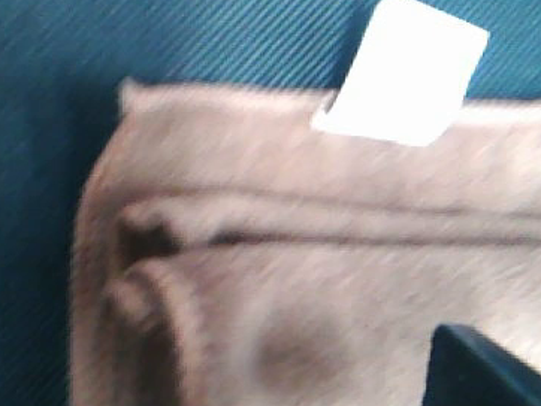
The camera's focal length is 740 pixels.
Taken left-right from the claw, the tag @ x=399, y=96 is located 46 mm right.
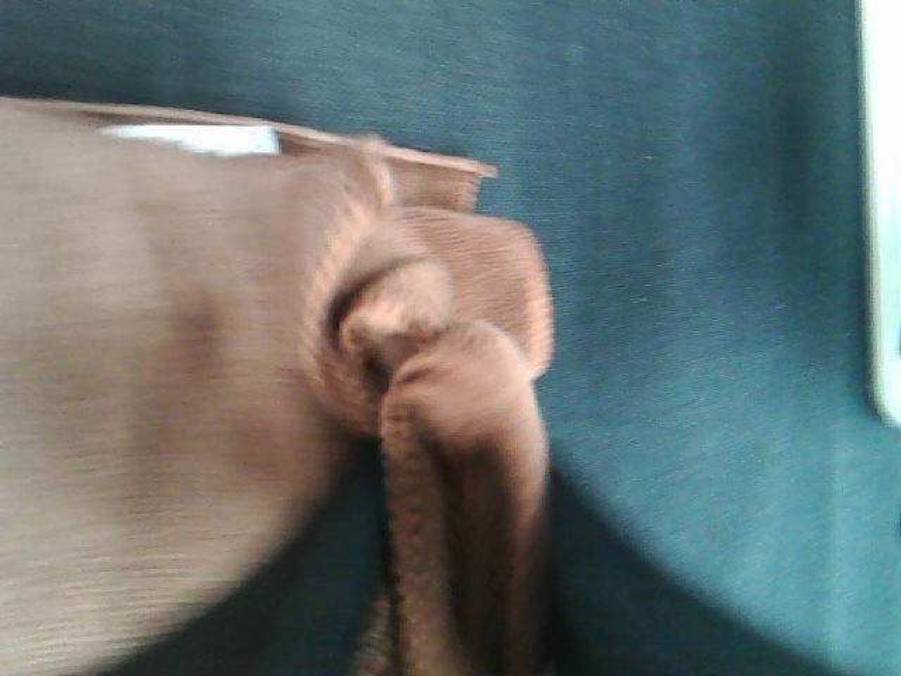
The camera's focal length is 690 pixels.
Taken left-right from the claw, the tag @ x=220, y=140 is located 56 mm left.
